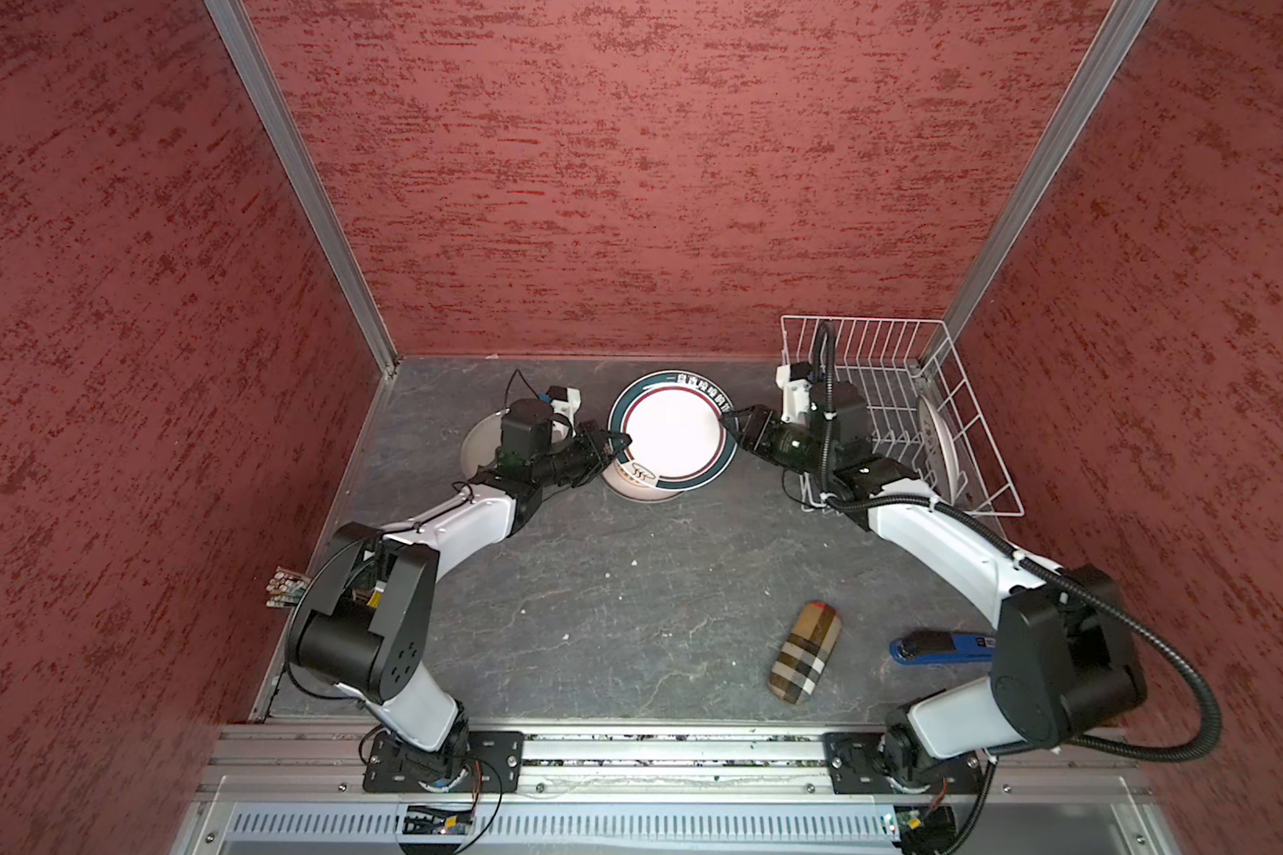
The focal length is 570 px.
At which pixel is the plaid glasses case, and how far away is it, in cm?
(804, 652), 81.8 cm
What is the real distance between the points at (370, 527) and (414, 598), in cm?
8.4
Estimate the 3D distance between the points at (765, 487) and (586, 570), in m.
0.361
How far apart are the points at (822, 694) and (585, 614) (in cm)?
36.6
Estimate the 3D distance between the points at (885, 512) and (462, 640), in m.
0.634
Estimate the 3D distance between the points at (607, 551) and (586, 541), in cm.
4.1
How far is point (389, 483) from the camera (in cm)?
105.2
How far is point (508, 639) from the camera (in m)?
0.862
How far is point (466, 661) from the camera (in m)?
0.841
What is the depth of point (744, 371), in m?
1.241
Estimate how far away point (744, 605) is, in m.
0.899
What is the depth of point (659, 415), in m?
0.920
